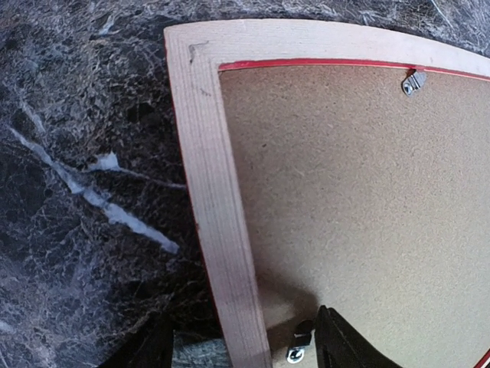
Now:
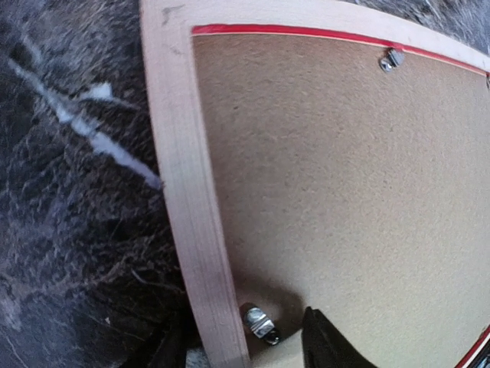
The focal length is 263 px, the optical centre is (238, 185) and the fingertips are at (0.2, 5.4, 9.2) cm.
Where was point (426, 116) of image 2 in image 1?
[446, 136]
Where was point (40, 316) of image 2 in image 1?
[74, 360]
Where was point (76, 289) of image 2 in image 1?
[106, 338]
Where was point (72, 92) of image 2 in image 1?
[79, 164]
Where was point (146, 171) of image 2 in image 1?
[161, 237]
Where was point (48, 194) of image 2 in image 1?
[71, 260]
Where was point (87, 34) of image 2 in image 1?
[86, 100]
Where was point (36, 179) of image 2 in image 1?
[57, 247]
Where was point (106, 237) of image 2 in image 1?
[130, 296]
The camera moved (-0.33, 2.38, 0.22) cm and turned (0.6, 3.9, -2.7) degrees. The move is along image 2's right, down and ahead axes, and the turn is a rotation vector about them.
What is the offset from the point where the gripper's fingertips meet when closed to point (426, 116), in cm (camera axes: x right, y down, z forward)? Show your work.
In image 1: (446, 136)
Lens distortion: too large to triangulate
Depth by eye ≈ 12.3 cm
Right of the camera ≈ 11.0 cm
Down from the camera ≈ -4.0 cm
From the fingertips = (right, down, depth) - fingertips = (11.0, -4.0, 12.3) - (0.2, 5.4, 9.2) = (10.8, -9.4, 3.1) cm
Between the fingers? no
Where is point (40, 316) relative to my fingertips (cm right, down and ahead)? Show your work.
In image 1: (74, 360)
Lens distortion: too large to triangulate
Depth by eye ≈ 7.8 cm
Right of the camera ≈ -8.3 cm
Down from the camera ≈ 5.4 cm
From the fingertips = (right, down, depth) - fingertips = (-8.3, 5.4, 7.8) - (0.2, 5.4, 9.2) = (-8.5, 0.0, -1.4) cm
Between the fingers? no
